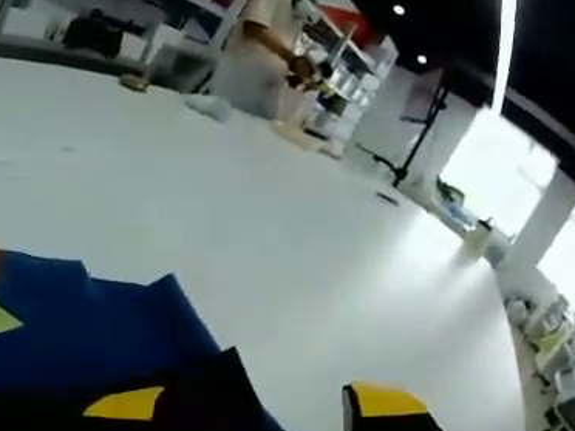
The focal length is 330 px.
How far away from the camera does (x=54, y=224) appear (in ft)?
0.651

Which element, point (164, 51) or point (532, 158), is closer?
point (164, 51)

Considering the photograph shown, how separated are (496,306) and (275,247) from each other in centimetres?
70.1

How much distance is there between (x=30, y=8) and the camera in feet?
3.660

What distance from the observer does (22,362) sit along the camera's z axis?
101 millimetres

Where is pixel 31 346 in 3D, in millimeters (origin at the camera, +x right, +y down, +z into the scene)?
(-120, 60, 111)

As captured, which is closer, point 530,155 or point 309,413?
point 309,413

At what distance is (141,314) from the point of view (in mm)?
169

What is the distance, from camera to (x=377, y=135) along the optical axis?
507.5cm

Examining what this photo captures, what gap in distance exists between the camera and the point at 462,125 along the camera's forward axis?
5129 mm

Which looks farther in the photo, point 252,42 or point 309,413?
point 252,42

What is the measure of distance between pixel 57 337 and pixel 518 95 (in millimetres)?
5560

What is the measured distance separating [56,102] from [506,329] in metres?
0.988

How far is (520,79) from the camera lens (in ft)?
11.908

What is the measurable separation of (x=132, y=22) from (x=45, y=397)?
2808 mm

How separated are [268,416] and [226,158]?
48.0 cm

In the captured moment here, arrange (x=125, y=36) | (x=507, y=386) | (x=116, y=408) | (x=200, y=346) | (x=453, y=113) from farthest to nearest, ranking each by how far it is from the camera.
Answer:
(x=453, y=113)
(x=125, y=36)
(x=507, y=386)
(x=200, y=346)
(x=116, y=408)

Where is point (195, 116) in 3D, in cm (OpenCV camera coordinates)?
(-22.3, -24.9, 76.6)

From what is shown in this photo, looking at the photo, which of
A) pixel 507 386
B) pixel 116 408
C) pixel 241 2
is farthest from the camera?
pixel 241 2

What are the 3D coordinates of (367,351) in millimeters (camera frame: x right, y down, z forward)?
(72, 118, 266)

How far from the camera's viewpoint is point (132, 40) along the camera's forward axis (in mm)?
1716

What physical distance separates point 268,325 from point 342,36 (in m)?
3.615

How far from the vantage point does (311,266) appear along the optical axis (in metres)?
0.359
